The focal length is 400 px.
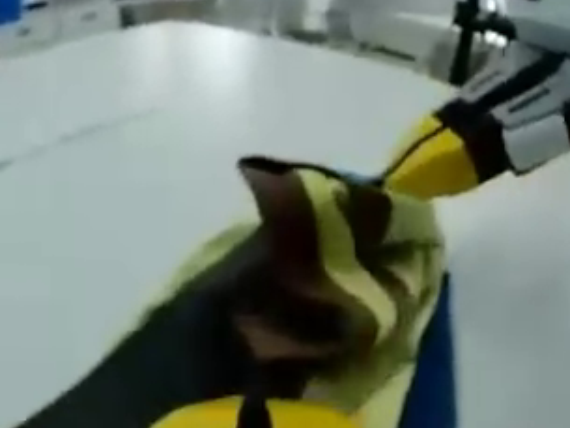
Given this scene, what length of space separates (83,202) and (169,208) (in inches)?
2.47

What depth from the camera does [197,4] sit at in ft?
7.971

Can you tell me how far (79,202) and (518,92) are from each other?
0.915ft

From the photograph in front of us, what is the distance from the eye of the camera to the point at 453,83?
0.831m

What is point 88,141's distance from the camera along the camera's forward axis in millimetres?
329

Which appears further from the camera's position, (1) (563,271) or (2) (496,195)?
(2) (496,195)

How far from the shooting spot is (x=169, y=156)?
0.310 metres

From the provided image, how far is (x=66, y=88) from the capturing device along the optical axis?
46.7cm

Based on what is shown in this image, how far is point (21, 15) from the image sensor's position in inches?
65.57

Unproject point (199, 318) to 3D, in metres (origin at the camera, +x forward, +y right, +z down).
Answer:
(0.164, -0.037, 0.045)

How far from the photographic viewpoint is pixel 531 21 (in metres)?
0.170

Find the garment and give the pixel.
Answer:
(335, 260)

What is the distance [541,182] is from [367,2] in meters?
4.583

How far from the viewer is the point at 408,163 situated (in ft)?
0.642

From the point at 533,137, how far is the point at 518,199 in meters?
0.166

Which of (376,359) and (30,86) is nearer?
(376,359)

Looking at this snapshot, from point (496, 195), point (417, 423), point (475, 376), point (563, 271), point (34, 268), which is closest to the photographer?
point (417, 423)

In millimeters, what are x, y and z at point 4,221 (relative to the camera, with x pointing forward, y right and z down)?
(222, -189, 3)
